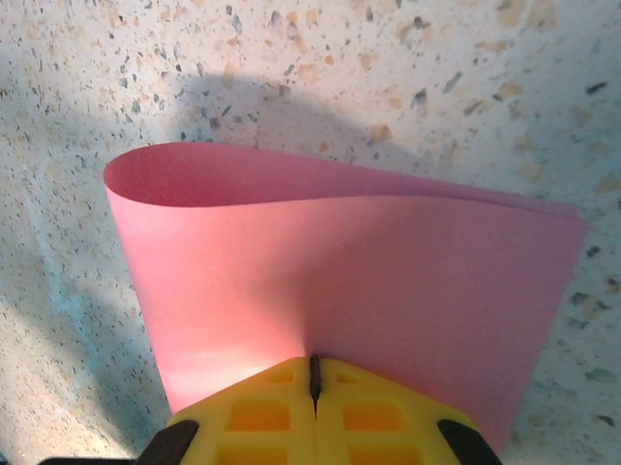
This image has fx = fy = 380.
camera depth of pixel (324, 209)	0.08 meters
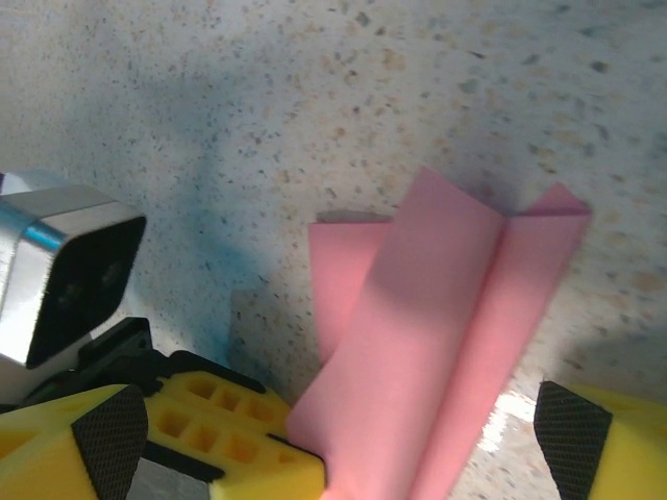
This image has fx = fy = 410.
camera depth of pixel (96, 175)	0.27 meters
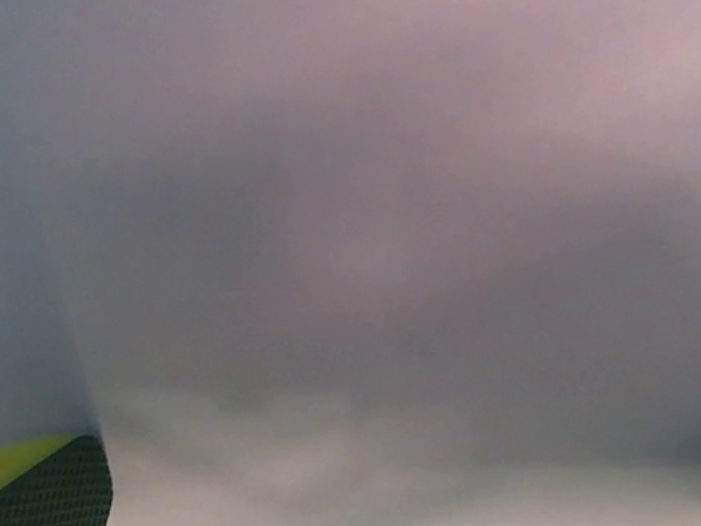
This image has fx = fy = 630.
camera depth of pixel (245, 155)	0.08 meters
